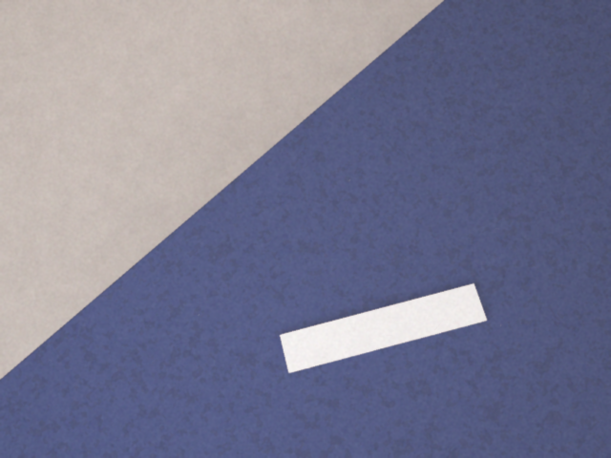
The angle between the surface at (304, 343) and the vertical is 90 deg.
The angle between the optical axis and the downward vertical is 18 deg.
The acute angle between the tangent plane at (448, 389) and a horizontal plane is 0 deg.
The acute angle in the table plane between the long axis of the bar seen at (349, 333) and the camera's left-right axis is 14 deg.
